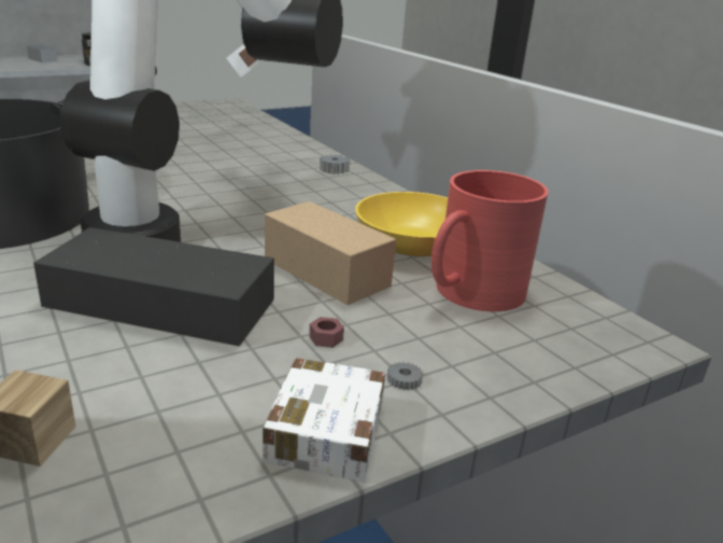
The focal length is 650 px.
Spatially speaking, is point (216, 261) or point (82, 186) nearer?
point (216, 261)

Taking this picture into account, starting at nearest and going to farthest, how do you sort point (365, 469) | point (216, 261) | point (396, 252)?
point (365, 469) < point (216, 261) < point (396, 252)

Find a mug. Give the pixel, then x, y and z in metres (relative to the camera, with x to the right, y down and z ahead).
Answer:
(488, 239), at (0.112, -0.028, 0.581)

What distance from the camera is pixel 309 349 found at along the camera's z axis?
53.3 centimetres

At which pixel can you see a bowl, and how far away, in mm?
(405, 219), 774 mm

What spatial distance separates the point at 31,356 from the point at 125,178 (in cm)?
20.6

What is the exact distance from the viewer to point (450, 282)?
60.0 cm

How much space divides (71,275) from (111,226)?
0.381 feet

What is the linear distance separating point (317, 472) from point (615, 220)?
0.59 m

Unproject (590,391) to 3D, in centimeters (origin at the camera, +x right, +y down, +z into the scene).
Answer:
(17.6, 9.3, 51.1)

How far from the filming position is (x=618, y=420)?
2.968 ft

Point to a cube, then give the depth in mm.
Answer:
(26, 417), 376 mm

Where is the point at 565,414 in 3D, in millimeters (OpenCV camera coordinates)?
(149, 105, 486)

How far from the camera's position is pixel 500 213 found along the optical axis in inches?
22.39

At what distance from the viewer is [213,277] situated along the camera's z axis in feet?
1.77

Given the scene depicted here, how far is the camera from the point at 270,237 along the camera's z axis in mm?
660

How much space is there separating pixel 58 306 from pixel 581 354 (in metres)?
0.45

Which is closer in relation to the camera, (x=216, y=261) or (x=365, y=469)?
(x=365, y=469)

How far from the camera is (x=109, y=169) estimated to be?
620 millimetres

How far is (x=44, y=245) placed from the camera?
67.4cm

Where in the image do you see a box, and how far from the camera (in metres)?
[158,284], 0.521 metres
